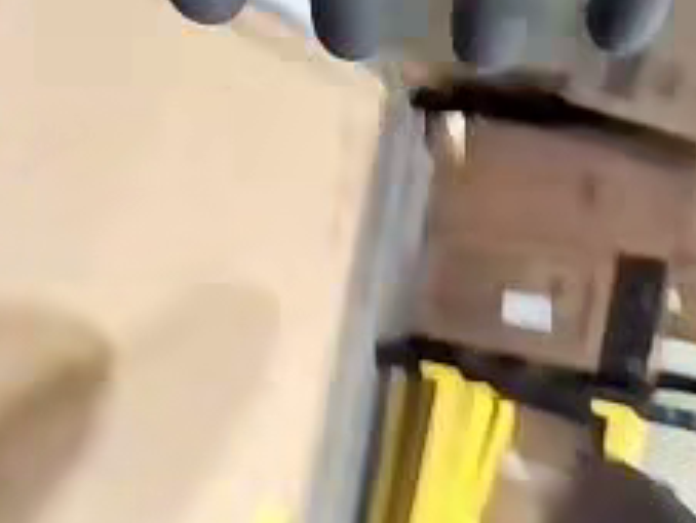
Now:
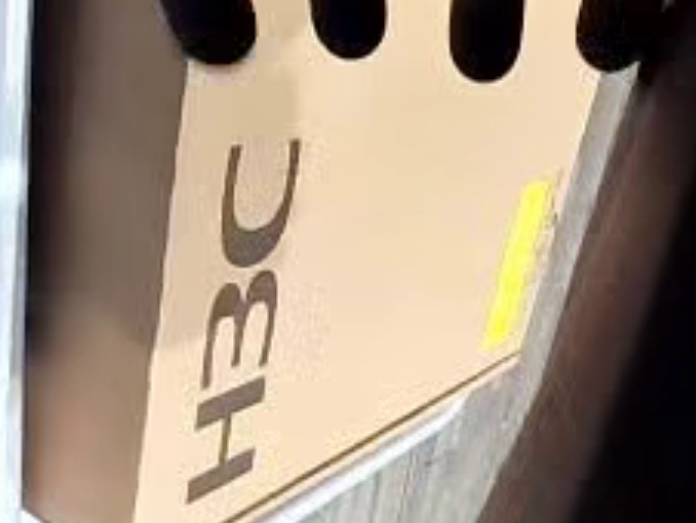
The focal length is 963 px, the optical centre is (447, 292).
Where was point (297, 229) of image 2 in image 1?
out of view
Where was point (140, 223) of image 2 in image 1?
out of view
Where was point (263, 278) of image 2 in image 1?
out of view
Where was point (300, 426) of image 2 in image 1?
out of view
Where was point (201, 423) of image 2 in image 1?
out of view
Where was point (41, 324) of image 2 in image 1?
out of view
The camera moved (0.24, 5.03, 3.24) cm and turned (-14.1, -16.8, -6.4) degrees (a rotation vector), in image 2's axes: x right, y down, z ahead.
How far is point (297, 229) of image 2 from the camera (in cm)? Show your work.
Same point in image 1: out of view, so can't triangulate
Depth ≈ 37.8 cm
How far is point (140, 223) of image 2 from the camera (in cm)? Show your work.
Same point in image 1: out of view, so can't triangulate
Depth ≈ 33.4 cm
